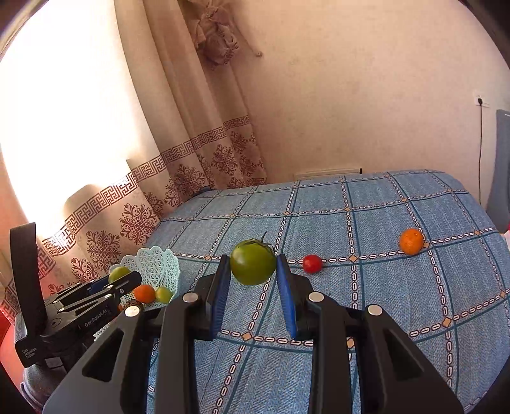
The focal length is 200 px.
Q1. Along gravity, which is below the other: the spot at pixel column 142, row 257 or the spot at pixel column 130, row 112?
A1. spot at pixel column 142, row 257

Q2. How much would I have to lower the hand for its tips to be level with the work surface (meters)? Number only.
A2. 0.136

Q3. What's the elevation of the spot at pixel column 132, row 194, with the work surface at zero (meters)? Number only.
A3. 0.122

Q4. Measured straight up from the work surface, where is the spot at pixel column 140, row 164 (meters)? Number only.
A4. 0.176

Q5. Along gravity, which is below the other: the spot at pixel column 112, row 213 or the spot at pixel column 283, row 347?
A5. spot at pixel column 283, row 347

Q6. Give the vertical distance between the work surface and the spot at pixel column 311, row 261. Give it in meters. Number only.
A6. 0.018

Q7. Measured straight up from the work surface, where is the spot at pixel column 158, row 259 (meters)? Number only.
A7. 0.034

